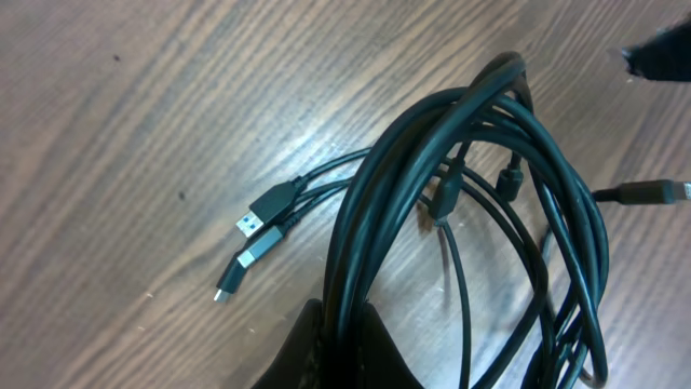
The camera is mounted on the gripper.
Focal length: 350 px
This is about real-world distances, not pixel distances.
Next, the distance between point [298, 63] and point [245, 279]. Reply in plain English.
The Euclidean distance from point [298, 63] to point [245, 279] measures 0.144 m.
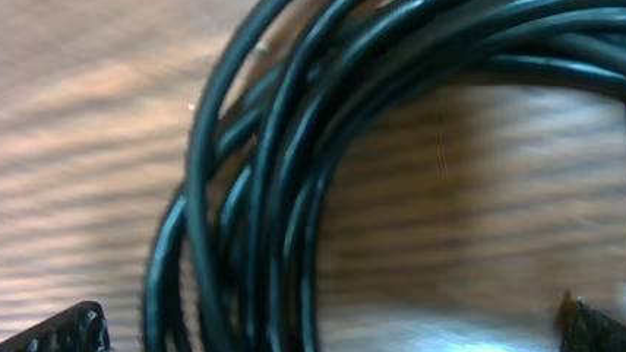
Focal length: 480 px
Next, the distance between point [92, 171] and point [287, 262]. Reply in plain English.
The Euclidean distance from point [92, 171] to point [287, 262] measures 0.053 m.
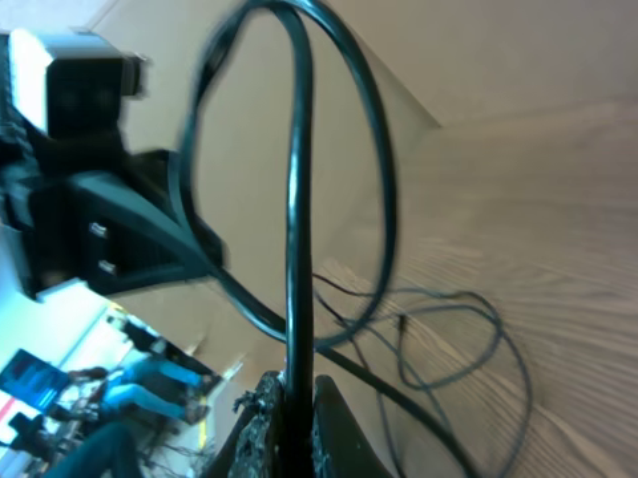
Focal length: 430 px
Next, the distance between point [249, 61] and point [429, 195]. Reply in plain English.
The Euclidean distance from point [249, 61] to point [429, 195] measures 0.480 m.
